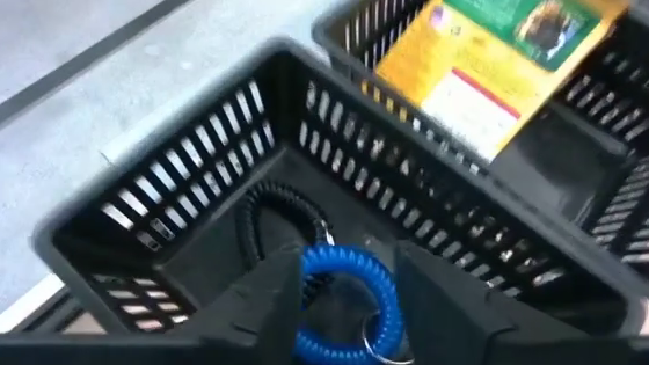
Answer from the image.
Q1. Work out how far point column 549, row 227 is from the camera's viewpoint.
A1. 15.6 centimeters

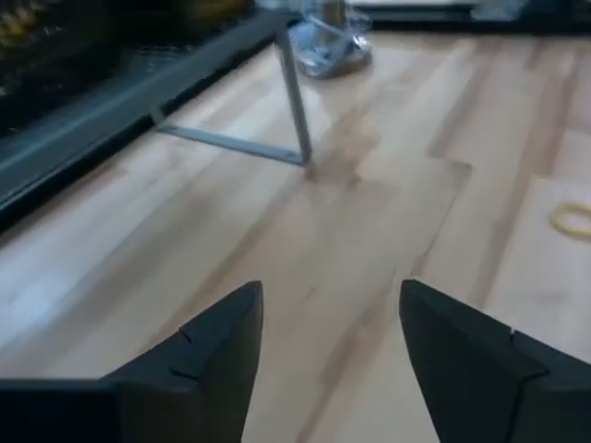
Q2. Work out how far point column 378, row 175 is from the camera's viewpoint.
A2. 34.1 centimeters

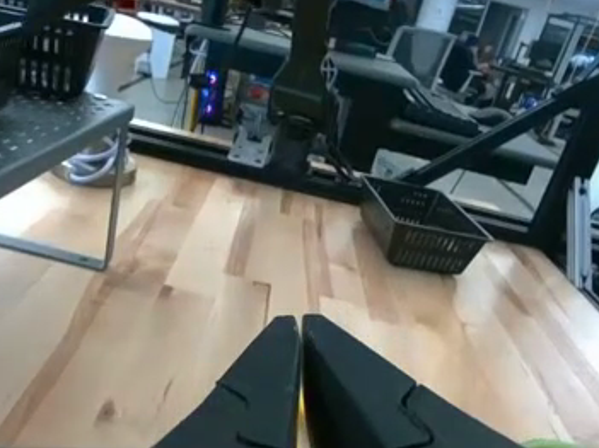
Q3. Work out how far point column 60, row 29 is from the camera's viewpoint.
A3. 34.8 centimeters

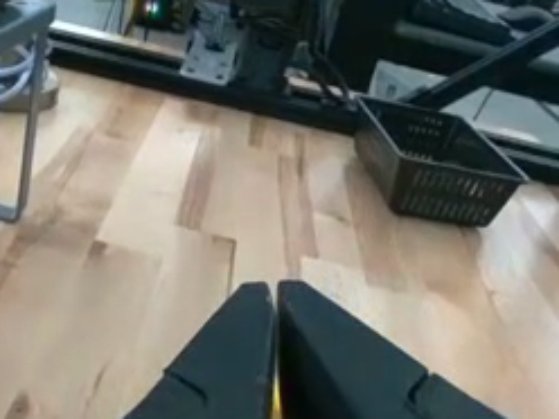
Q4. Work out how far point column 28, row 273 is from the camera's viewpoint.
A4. 39.8 centimeters

